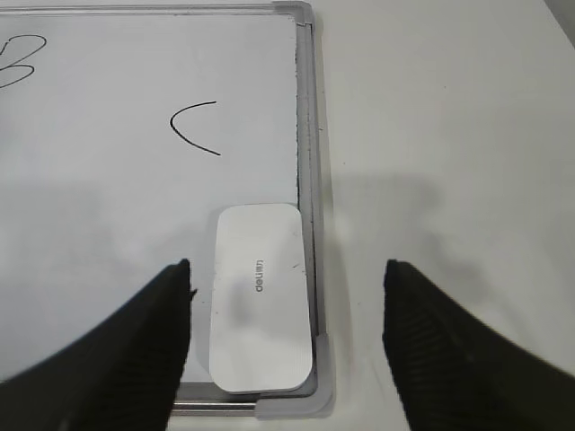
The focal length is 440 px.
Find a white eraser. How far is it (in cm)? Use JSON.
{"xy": [260, 298], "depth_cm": 27.9}
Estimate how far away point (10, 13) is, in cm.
52.9
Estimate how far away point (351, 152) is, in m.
0.41
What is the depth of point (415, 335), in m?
0.10
